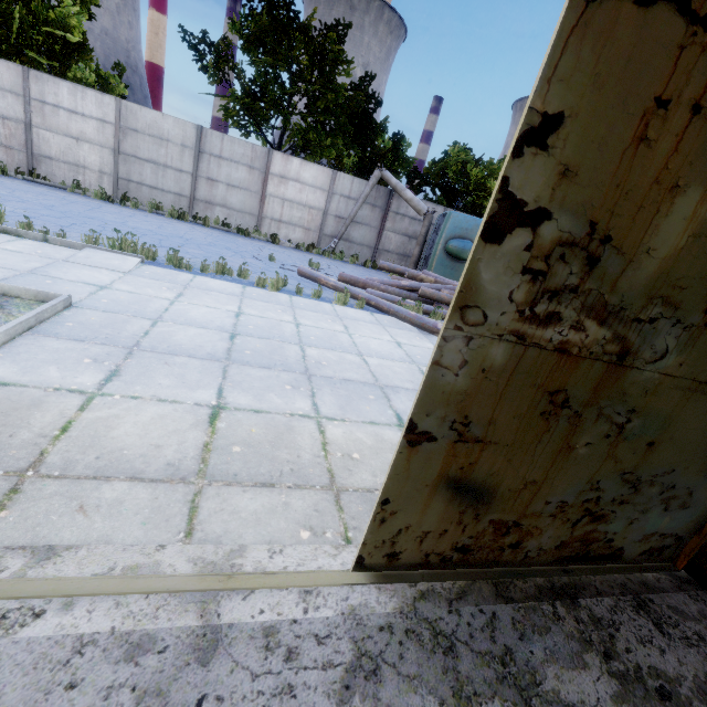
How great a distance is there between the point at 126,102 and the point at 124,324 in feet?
47.0

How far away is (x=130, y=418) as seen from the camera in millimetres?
2918

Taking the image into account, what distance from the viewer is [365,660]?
1677 mm

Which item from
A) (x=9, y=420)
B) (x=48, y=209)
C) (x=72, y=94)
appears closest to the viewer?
(x=9, y=420)

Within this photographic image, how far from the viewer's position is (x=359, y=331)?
6.93 m

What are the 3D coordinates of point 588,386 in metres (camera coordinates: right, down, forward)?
(1.24, 0.17, 1.86)

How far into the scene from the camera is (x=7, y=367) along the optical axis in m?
3.09

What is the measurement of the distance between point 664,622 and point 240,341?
4880mm

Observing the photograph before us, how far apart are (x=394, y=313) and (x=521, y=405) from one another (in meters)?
6.99

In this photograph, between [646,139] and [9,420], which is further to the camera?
[9,420]

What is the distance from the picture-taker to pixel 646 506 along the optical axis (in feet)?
8.09

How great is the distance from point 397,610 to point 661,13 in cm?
279

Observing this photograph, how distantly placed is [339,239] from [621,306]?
641 inches

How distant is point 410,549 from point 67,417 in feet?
8.90

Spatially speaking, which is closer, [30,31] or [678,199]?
[678,199]

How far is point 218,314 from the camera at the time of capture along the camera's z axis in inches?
225

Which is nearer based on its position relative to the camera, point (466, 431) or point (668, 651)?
point (466, 431)

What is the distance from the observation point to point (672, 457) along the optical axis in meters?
2.29

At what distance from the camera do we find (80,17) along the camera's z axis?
539 inches

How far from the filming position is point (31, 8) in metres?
13.5

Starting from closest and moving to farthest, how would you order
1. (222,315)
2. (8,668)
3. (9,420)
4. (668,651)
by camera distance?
(8,668), (668,651), (9,420), (222,315)

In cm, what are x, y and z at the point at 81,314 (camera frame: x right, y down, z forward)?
(-339, -49, 440)

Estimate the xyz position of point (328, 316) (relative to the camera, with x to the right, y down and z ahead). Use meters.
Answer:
(-0.52, -0.77, 7.35)
